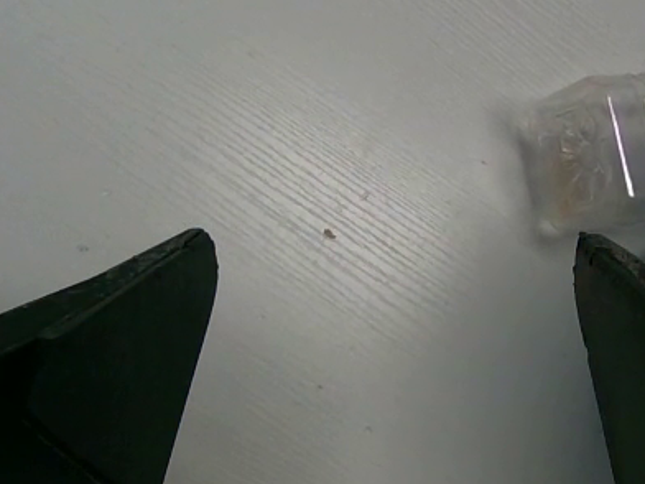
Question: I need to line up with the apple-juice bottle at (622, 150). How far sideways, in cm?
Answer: right 10.8cm

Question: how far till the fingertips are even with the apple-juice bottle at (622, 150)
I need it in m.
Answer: 0.133m

